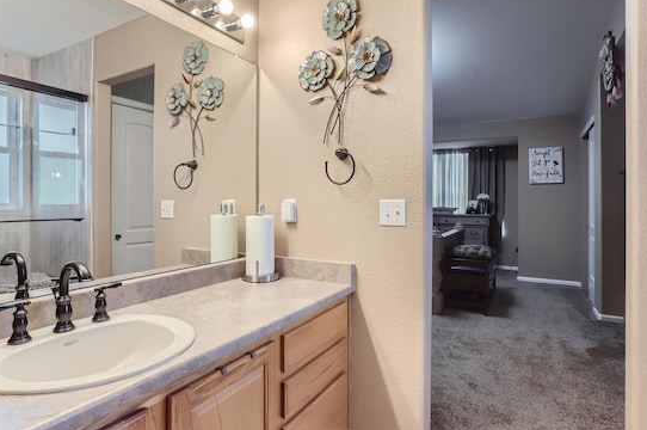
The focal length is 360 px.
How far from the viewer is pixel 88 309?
121cm

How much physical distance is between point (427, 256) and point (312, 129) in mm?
845

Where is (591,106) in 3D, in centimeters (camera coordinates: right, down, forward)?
(306, -124, 412)

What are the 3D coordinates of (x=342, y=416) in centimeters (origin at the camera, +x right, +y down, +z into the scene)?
(9, 94, 170)

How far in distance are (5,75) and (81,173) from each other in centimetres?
36

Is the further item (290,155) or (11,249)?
(290,155)

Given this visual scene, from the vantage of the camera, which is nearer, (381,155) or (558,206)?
(381,155)

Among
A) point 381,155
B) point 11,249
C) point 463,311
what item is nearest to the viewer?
point 11,249

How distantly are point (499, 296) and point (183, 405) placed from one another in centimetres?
471

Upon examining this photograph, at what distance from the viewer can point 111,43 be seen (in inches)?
53.8

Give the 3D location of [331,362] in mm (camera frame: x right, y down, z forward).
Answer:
(33, 645, 1582)

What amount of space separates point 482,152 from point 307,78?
5.87 metres

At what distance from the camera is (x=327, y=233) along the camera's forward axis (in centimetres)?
181

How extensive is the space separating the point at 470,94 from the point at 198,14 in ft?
12.7

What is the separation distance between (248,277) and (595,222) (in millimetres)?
4065

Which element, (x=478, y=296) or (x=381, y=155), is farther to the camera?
(x=478, y=296)

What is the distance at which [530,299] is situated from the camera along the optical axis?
15.1 ft

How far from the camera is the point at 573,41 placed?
10.5 feet

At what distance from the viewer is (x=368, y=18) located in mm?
1675

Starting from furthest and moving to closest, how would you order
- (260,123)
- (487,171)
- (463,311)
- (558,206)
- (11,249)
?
(487,171) > (558,206) > (463,311) > (260,123) > (11,249)

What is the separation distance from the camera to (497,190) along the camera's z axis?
22.0ft

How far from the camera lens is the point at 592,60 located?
3.66m

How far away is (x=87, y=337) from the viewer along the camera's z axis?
42.2 inches
